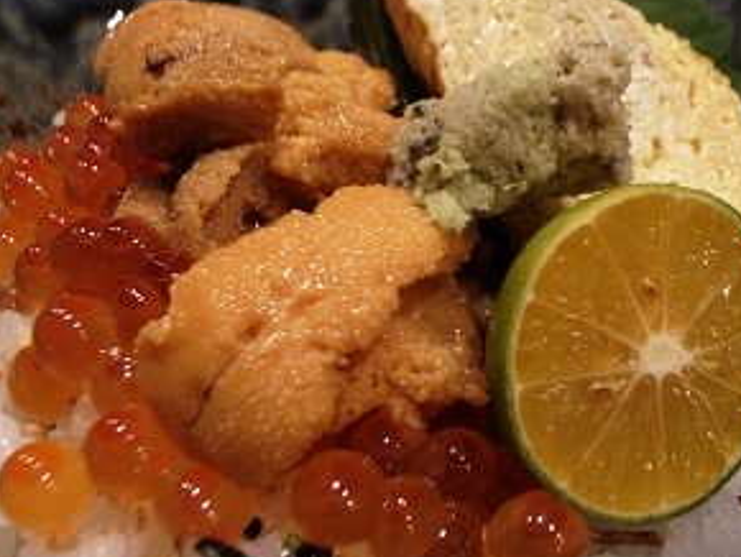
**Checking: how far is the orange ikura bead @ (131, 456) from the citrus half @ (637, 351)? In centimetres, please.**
My estimate is 4.9 centimetres.

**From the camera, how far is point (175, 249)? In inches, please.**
About 7.4 inches.

